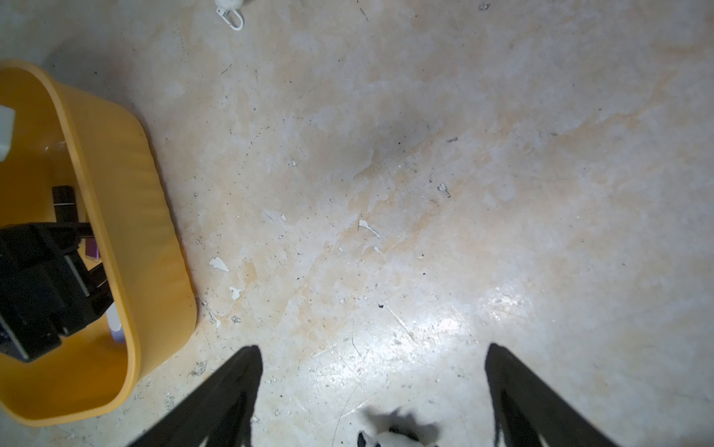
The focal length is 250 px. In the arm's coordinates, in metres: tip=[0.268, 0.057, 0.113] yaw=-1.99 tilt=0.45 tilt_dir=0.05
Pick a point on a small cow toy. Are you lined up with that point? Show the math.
Small cow toy: at (394, 433)
Going straight down, the gripper lands at: (391, 280)
Offset right in the image ≈ 0.004 m
Offset up in the image ≈ -0.115 m
Image right, in the arm's axes = (cos(yaw), sin(yaw)) = (cos(-1.99), sin(-1.99)) = (-0.407, -0.913)
Image up, in the arm's axes = (-sin(yaw), cos(yaw)) = (0.913, -0.407)
Move = offset right × image right + offset up × image up = 0.004 × (-0.407, -0.913) + (-0.115) × (0.913, -0.407) = (-0.107, 0.043) m
Goal = tip + move = (0.268, 0.057) + (-0.107, 0.043) = (0.161, 0.100) m
Length of the move = √((-0.107)² + 0.043²) = 0.115 m
Lined up (within 0.02 m)? 0.115 ≥ 0.02, so no
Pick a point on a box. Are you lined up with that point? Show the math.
Box: at (154, 232)
Going straight down, the gripper lands at: (391, 280)
Offset right in the image ≈ -0.195 m
Offset up in the image ≈ 0.031 m
Image right, in the arm's axes = (cos(yaw), sin(yaw)) = (cos(-1.99), sin(-1.99)) = (-0.407, -0.913)
Image up, in the arm's axes = (-sin(yaw), cos(yaw)) = (0.913, -0.407)
Move = offset right × image right + offset up × image up = -0.195 × (-0.407, -0.913) + 0.031 × (0.913, -0.407) = (0.108, 0.165) m
Goal = tip + move = (0.268, 0.057) + (0.108, 0.165) = (0.376, 0.222) m
Length of the move = √(0.108² + 0.165²) = 0.197 m
Lined up (within 0.02 m)? 0.197 ≥ 0.02, so no
